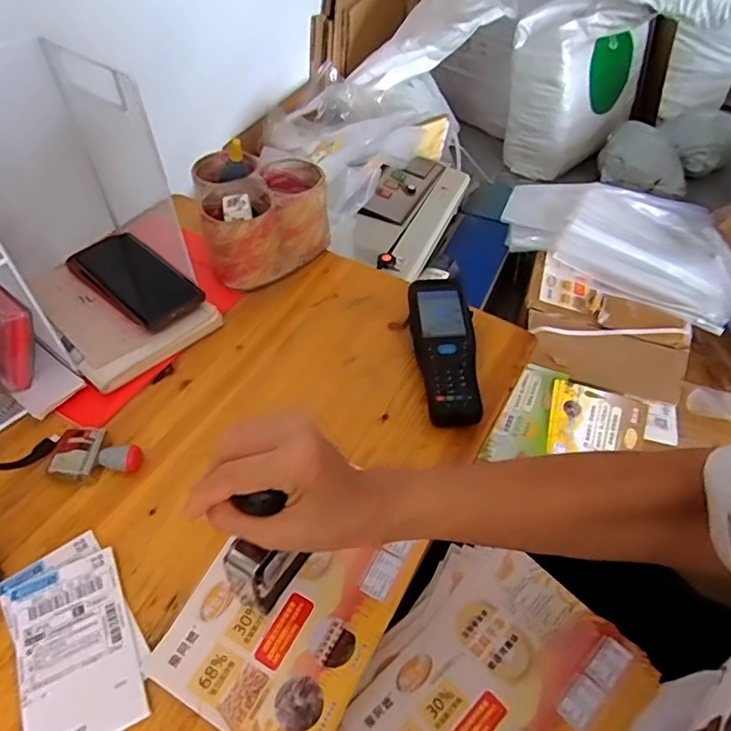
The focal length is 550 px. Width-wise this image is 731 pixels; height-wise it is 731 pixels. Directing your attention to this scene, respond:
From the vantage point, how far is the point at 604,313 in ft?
3.309

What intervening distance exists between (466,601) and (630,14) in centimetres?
155.6

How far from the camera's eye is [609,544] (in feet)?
1.185

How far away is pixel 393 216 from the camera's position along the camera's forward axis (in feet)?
3.795

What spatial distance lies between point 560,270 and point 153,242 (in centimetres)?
76.4

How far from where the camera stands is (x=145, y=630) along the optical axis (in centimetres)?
41.3

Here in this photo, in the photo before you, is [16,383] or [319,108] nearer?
[16,383]

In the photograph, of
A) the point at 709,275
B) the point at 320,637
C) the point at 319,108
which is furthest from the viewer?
the point at 319,108

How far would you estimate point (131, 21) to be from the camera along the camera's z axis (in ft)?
5.423

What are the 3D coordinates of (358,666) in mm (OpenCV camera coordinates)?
(-5, 219, 401)

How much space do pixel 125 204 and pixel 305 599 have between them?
496 mm

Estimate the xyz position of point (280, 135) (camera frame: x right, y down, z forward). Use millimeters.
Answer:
(-214, -577, 1382)

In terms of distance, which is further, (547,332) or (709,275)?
(709,275)

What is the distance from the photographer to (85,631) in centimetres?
40.7

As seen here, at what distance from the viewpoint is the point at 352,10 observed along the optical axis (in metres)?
1.492

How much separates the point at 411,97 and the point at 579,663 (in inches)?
63.24

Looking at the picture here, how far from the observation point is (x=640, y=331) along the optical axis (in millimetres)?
986

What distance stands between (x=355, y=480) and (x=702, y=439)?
72.0 cm

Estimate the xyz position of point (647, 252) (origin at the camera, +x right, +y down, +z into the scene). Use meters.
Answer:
(0.554, -0.222, 1.083)

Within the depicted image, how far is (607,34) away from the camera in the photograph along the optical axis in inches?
58.51

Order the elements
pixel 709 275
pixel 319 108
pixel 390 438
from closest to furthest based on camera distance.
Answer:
pixel 390 438 < pixel 709 275 < pixel 319 108

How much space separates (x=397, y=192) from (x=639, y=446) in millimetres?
711

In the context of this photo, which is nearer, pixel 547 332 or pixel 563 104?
pixel 547 332
